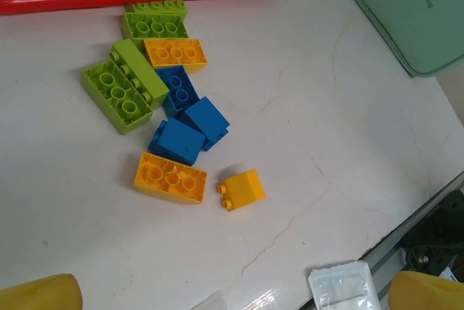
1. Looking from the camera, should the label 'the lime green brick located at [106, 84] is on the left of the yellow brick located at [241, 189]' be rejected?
no
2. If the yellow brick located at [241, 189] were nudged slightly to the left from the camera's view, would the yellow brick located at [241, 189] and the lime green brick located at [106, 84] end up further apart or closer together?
closer together
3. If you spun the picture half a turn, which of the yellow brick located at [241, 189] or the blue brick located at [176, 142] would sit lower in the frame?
the blue brick
